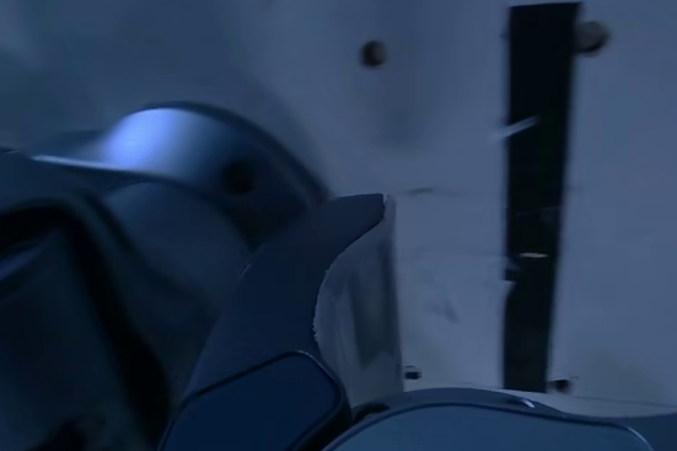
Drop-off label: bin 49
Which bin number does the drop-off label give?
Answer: The drop-off label gives bin 49.
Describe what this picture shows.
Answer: A dim, bluish, slightly blurry close-up shows dark gripper parts in front of a pale surface with a long dark strip and some round spots.
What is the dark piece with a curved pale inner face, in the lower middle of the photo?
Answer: It looks like a finger of the gripper.
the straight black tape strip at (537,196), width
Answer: roughly 1.9 cm
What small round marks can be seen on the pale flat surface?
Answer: A few dark round spots
